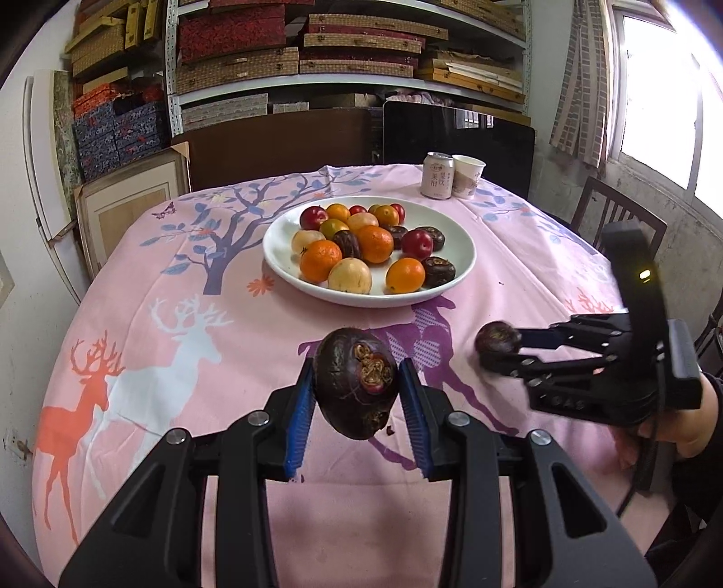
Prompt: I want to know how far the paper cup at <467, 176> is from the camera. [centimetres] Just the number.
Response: 50

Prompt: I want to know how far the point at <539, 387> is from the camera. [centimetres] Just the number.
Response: 13

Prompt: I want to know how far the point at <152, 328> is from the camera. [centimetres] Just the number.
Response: 23

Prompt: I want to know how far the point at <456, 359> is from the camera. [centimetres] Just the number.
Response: 23

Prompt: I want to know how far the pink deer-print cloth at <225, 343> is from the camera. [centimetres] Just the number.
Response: 23

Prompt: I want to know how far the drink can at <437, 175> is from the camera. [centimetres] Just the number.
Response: 50

